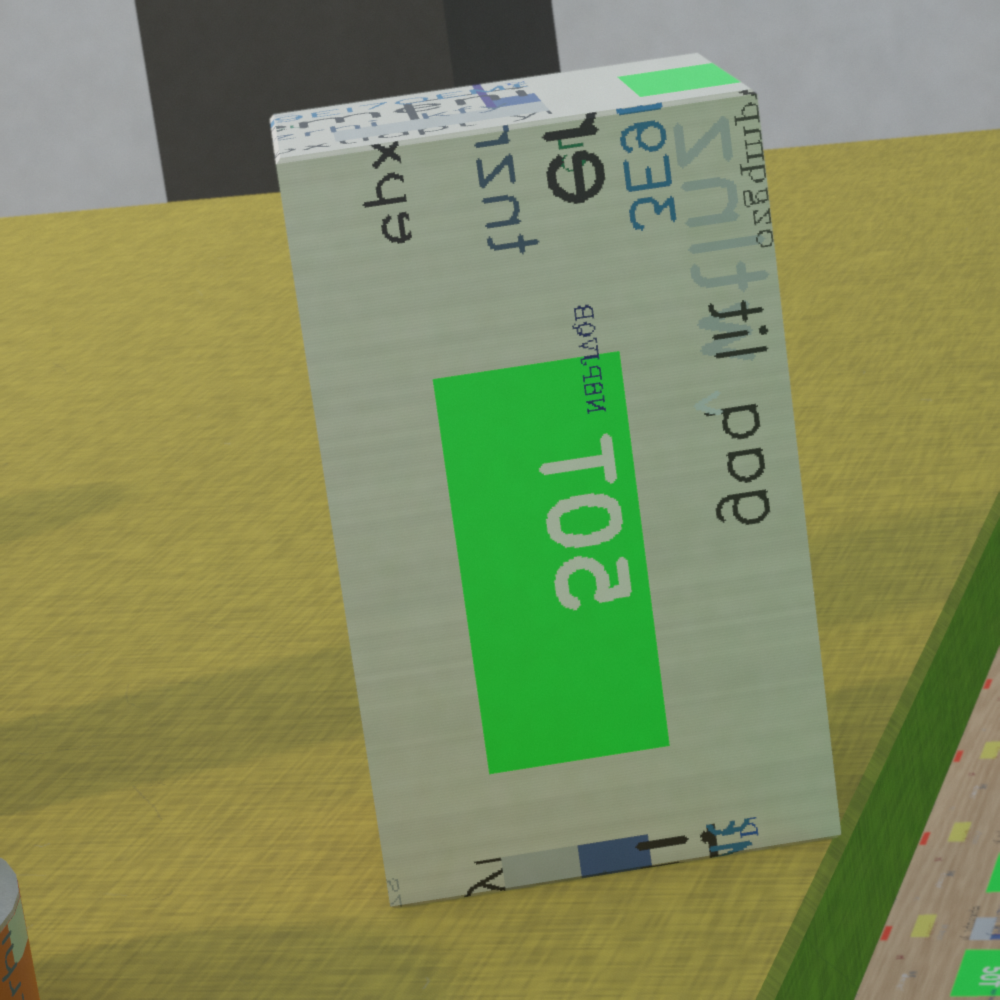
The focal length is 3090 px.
### Is the spot at 577,63 located more distant from the camera compared to the spot at 503,624? (yes/no)
yes

### Is the spot at 126,50 located more distant from the camera compared to the box at pixel 561,473? (yes/no)
yes

### how far is it the spot at 577,63 to the box at pixel 561,473
Answer in centimetres. Say it as you would aloud.
three hundred five centimetres

### Say the depth of the spot at 276,517. Answer in centimetres. Say it as you would aloud.
eighty-one centimetres

